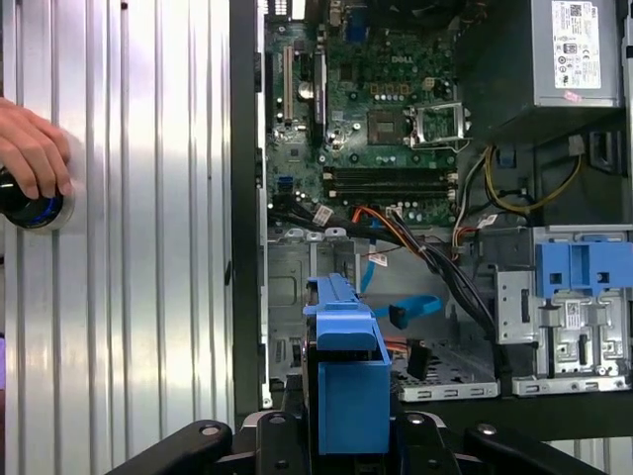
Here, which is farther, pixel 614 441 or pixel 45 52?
pixel 614 441

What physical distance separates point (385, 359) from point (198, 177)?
1.338ft

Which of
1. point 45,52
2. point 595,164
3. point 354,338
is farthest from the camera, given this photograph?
point 45,52

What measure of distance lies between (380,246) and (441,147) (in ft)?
0.48

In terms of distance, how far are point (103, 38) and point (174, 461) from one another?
1.736 ft

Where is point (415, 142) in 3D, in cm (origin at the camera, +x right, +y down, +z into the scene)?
(12.2, -11.8, 46.9)

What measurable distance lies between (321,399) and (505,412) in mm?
273

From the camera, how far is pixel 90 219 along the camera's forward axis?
0.46m

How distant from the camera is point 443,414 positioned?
1.018 ft

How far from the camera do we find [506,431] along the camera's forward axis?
0.11 metres

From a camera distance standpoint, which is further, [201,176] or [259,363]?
[201,176]

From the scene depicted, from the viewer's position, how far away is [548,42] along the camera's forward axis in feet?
1.11

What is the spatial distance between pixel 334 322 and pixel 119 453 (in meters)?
0.47

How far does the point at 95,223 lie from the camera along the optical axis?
1.512 feet

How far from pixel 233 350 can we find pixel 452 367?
0.751 ft

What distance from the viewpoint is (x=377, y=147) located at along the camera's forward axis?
18.49 inches

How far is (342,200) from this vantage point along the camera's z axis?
458 millimetres

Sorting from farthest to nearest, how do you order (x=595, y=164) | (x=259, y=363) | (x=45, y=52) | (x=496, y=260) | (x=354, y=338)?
(x=45, y=52) > (x=496, y=260) > (x=595, y=164) > (x=259, y=363) > (x=354, y=338)

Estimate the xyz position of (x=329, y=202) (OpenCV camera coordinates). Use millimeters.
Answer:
(18, -46, 462)

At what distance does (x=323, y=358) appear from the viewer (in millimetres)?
114

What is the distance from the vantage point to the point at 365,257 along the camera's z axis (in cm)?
41.7

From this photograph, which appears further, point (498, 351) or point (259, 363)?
point (498, 351)

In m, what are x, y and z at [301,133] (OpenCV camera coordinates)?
(-0.015, -0.128, 0.462)
